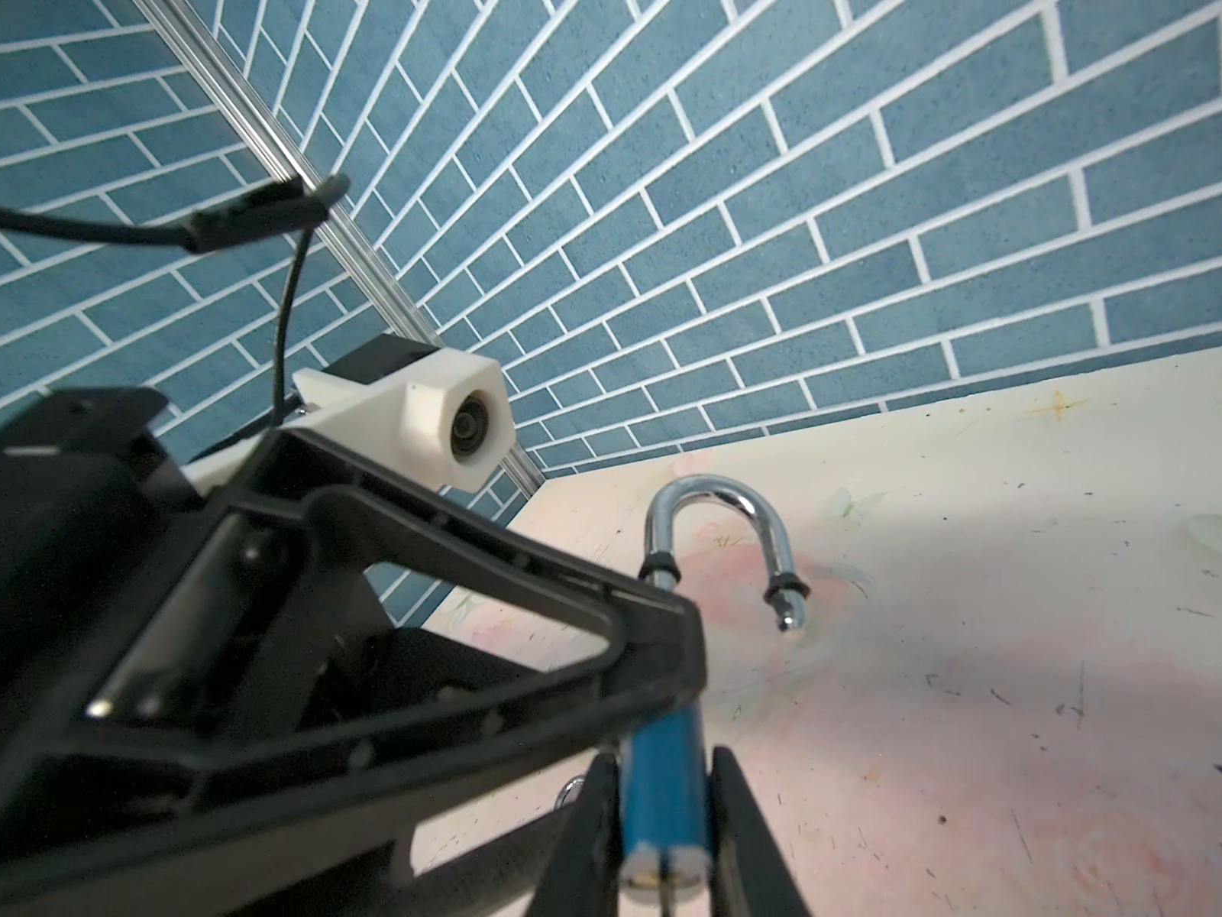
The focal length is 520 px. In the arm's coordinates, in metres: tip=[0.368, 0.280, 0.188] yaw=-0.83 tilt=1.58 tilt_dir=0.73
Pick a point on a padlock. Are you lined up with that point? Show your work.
Padlock: at (664, 785)
Where the gripper would land, going straight down: below the image
Offset right in the image: about 0.010 m
Offset up in the image: about -0.012 m (as if seen from straight overhead; perspective puts the point's pixel above the landing spot)
Image right, in the arm's axes = (cos(yaw), sin(yaw)) = (cos(-0.83), sin(-0.83)) = (0.675, -0.738)
Image up, in the arm's axes = (-sin(yaw), cos(yaw)) = (0.738, 0.675)
Move = offset right * image right + offset up * image up = 0.010 * (0.675, -0.738) + (-0.012) * (0.738, 0.675) = (-0.002, -0.015) m
New position = tip + move = (0.368, 0.280) + (-0.002, -0.015) = (0.366, 0.265) m
Distance to move = sqrt((-0.002)^2 + (-0.015)^2) = 0.015 m
Lined up (within 0.02 m)? 0.015 < 0.02, so yes
